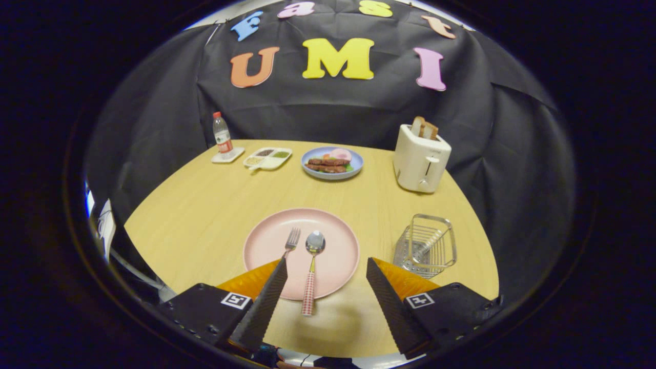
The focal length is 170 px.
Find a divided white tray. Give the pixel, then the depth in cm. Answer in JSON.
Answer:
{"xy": [267, 158], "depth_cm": 53.6}

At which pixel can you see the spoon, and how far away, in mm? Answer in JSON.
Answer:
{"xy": [312, 266], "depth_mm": 233}

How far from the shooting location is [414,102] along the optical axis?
0.59 m

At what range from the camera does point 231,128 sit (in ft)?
2.63

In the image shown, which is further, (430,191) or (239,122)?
(239,122)

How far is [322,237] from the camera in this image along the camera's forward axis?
290 millimetres

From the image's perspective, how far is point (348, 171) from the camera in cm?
49.7

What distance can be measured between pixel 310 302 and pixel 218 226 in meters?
0.27

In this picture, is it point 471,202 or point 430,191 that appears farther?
point 471,202

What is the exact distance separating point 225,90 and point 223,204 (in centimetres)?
82.6

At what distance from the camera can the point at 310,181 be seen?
465 millimetres

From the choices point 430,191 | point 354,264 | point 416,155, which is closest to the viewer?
point 354,264

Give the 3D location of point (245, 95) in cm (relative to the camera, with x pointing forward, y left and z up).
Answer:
(66.1, 47.5, 57.9)

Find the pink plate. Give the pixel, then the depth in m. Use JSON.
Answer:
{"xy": [266, 241], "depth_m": 0.271}

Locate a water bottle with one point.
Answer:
[222,136]

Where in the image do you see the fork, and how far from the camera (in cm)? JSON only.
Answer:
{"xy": [291, 241], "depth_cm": 27.8}

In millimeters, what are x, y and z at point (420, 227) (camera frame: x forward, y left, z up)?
(326, -198, -103)

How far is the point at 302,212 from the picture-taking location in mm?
325

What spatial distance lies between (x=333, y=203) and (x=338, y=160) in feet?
0.59

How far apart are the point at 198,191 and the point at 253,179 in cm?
19.8

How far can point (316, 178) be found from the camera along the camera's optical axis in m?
0.48

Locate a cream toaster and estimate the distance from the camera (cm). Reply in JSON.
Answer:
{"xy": [420, 161], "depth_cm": 36.7}

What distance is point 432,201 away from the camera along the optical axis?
0.41m
